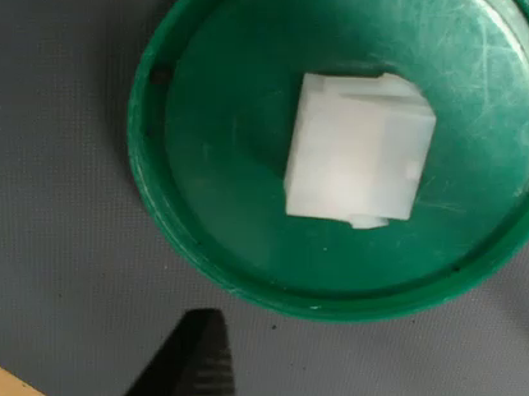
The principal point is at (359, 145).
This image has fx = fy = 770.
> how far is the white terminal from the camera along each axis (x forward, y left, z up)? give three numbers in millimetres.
(149, 0, -1)
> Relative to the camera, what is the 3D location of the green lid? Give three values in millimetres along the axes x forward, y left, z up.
(164, 32, -25)
